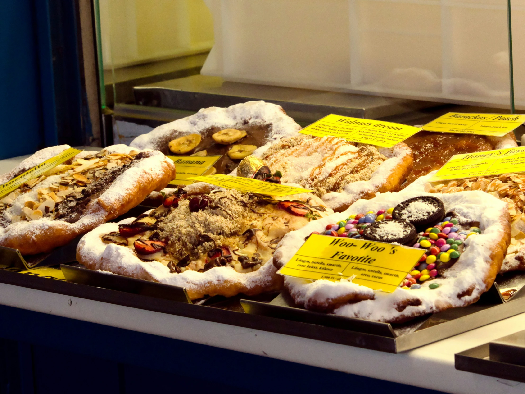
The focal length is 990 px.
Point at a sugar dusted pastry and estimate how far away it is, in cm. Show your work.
Position in the image: (202, 241)
Endpoints: (79, 256), (331, 212)
Span in pixels = √((331 - 79)² + (256 - 212)²) = 256 px
Real span ≈ 21.6 cm
Distance from the camera = focal length · real span / span in pixels = 990 · 21.6 / 256 = 83.5 cm
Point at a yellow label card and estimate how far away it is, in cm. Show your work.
Position in the image: (353, 261)
Endpoints: (281, 267), (414, 264)
Span in pixels = √((414 - 281)² + (267 - 264)²) = 133 px
Real span ≈ 9.9 cm
Distance from the camera = focal length · real span / span in pixels = 990 · 9.9 / 133 = 73.7 cm
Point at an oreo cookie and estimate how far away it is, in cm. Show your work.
Position in the image: (391, 231)
Endpoints: (363, 231), (417, 232)
Span in pixels = √((417 - 363)² + (232 - 231)²) = 54 px
Real span ≈ 4.1 cm
Distance from the camera = focal length · real span / span in pixels = 990 · 4.1 / 54 = 75.2 cm
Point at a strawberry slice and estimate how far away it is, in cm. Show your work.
Position in the image: (133, 228)
Endpoints: (118, 231), (151, 225)
Span in pixels = √((151 - 118)² + (231 - 225)²) = 34 px
Real span ≈ 2.9 cm
Distance from the camera = focal length · real span / span in pixels = 990 · 2.9 / 34 = 84.4 cm
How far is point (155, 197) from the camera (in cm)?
101.2
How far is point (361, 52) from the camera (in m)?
1.171
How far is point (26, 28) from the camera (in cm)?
138.9
